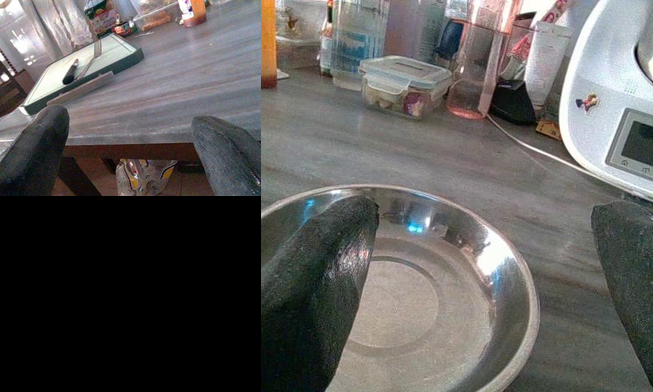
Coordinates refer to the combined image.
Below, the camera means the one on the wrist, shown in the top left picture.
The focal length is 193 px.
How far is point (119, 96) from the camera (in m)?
0.294
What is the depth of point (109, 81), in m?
0.366
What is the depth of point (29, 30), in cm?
102.7
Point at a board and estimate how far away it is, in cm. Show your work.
Location: (107, 58)
Opposite edges: (27, 97), (131, 44)
Size in the image = √((131 - 27)² + (97 - 44)²) = 117 px
Actual size ≈ 26.8 cm
Distance = focal length · actual size / size in the image = 193 · 26.8 / 117 = 44.2 cm
